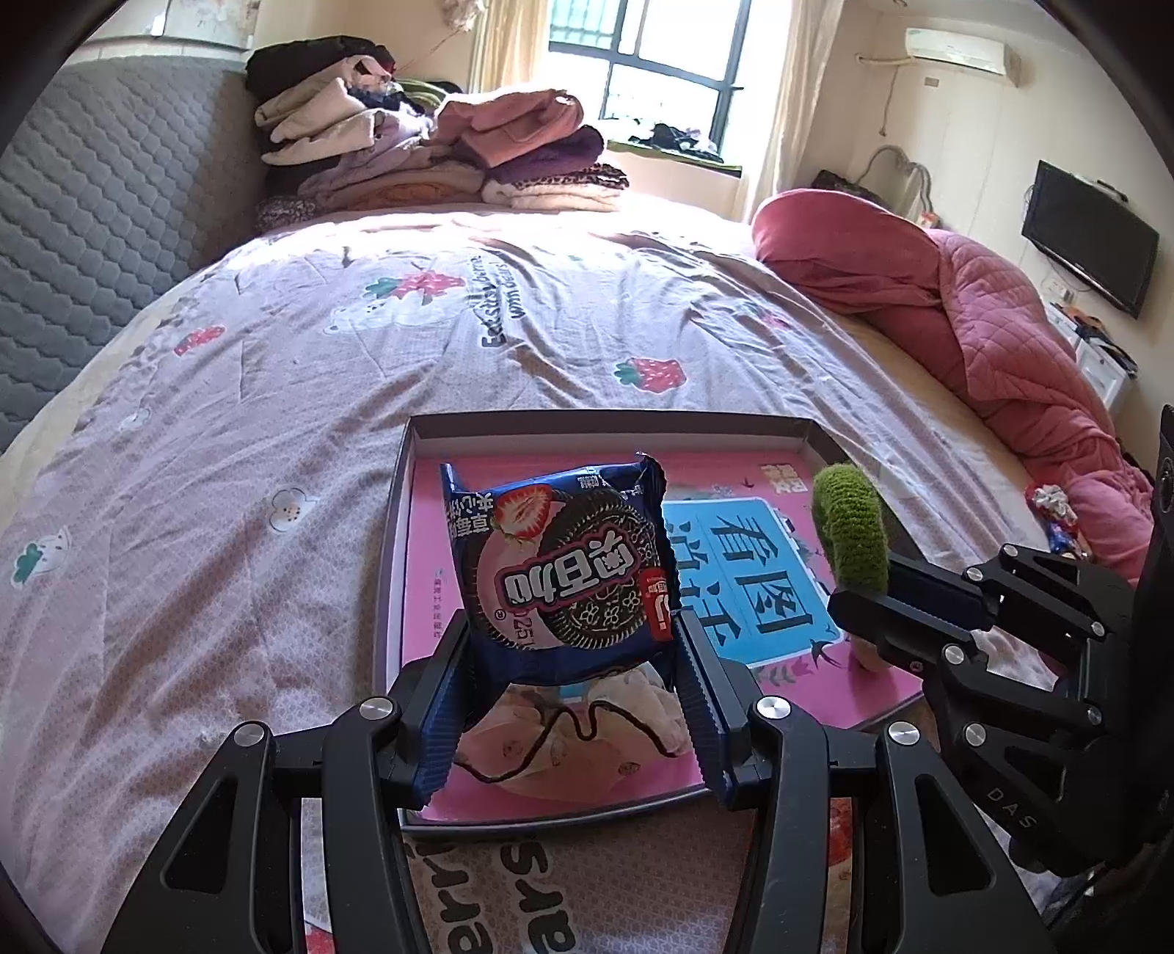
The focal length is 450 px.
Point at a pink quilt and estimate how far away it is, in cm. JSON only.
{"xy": [939, 293], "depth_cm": 58.1}
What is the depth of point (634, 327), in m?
0.453
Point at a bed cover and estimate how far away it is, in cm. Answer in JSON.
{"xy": [202, 514], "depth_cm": 20.6}
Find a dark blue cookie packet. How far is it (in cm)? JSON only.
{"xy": [564, 561], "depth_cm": 10.6}
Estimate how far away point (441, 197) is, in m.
0.896
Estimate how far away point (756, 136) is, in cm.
201.2
